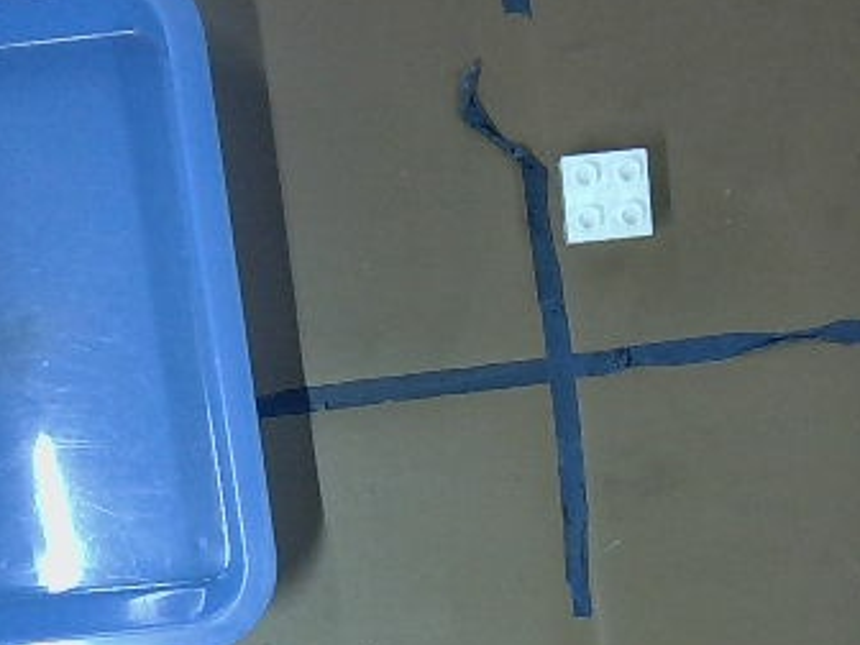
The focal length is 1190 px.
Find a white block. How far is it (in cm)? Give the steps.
Position in the image: (602, 188)
Endpoints: (603, 151), (610, 238)
Size in the image = √((610 − 603)² + (238 − 151)²) = 87 px
Physical size ≈ 3.1 cm
Distance = focal length × physical size / size in the image = 1190 × 3.1 / 87 = 42.4 cm
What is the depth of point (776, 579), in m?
0.48
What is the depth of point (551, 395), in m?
0.47
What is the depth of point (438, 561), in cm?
48.1
